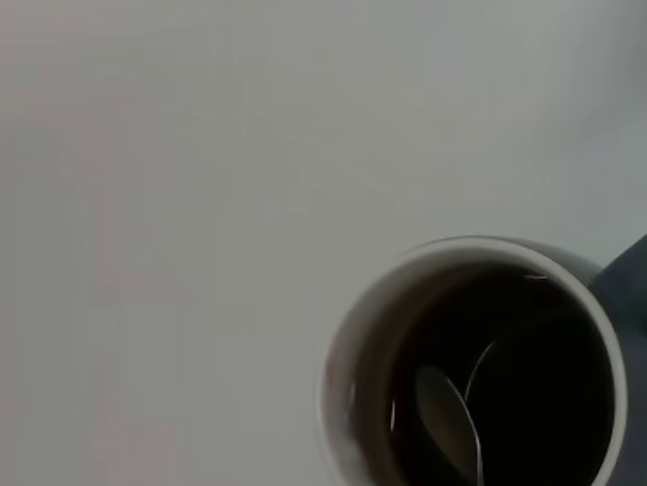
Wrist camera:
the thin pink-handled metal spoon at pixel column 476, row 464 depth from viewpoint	32 cm
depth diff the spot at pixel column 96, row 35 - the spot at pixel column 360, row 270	7 cm
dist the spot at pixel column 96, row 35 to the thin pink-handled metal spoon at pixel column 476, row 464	24 cm
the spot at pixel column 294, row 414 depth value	37 cm
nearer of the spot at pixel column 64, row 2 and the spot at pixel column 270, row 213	the spot at pixel column 270, row 213
